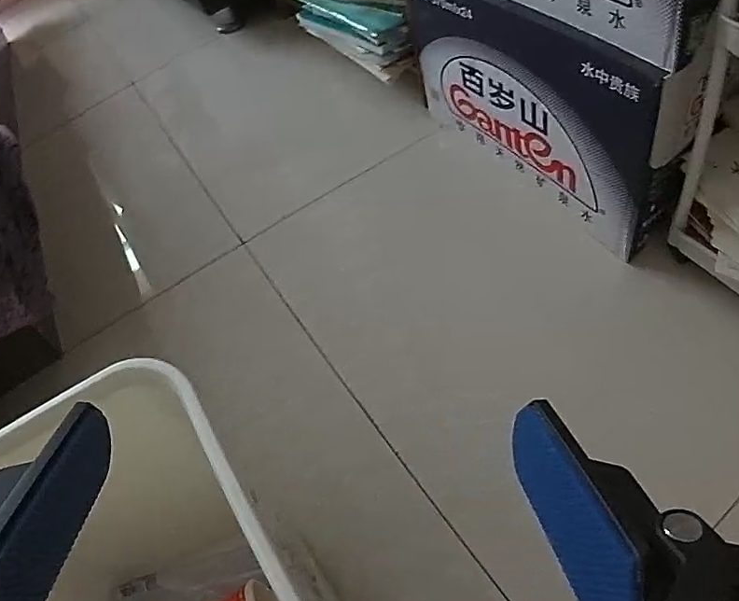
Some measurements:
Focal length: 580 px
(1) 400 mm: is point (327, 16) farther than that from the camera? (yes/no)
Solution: Yes.
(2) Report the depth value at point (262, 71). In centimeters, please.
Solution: Approximately 96.3 cm.
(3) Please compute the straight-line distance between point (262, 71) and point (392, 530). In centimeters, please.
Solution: Just about 80.7 cm.
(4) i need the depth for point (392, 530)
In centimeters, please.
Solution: Roughly 48.4 cm from the viewpoint.
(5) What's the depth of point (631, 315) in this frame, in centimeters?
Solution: Somewhere near 56.1 cm.
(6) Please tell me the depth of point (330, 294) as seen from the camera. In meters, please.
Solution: Estimated at 0.647 m.
